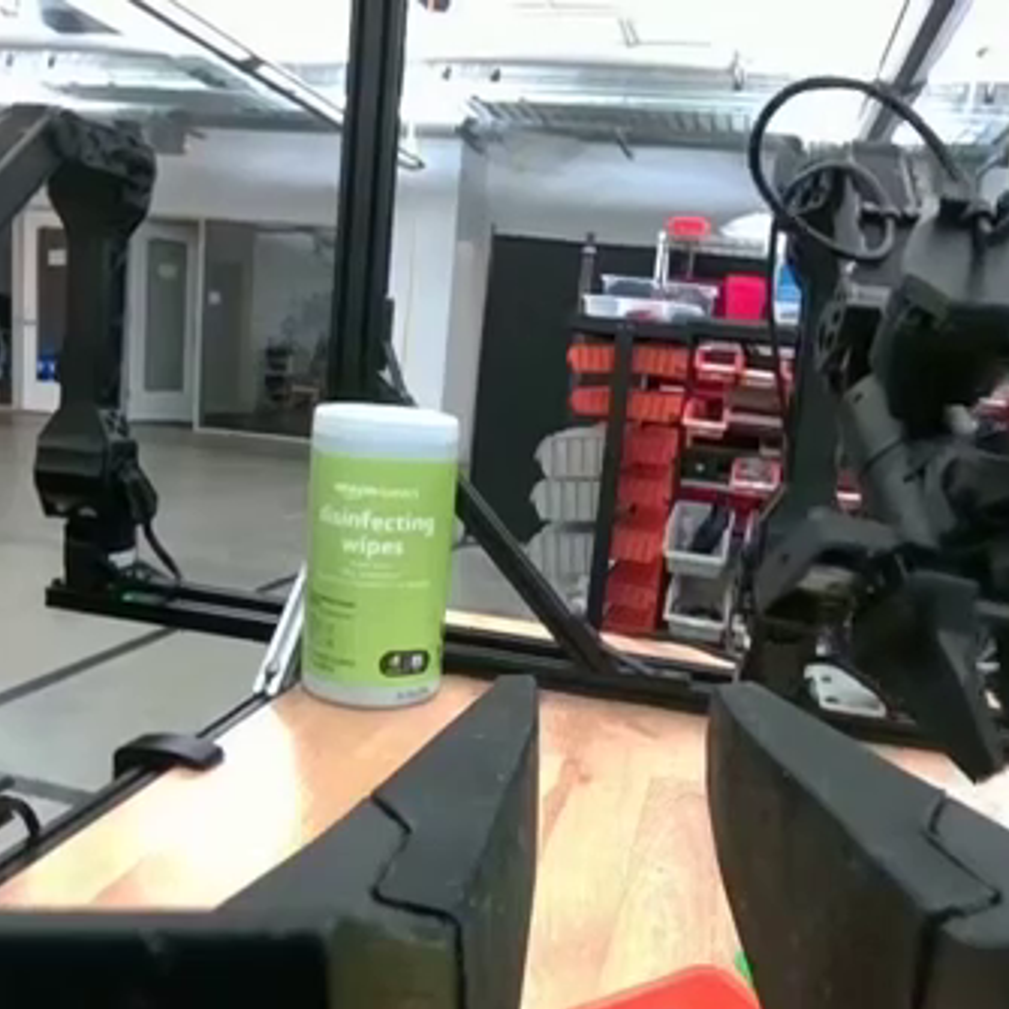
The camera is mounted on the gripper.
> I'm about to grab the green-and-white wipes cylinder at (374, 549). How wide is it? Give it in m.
0.100 m
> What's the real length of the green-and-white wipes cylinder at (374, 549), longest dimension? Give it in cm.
21.4 cm
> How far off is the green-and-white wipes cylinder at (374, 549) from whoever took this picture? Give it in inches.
26.8 in
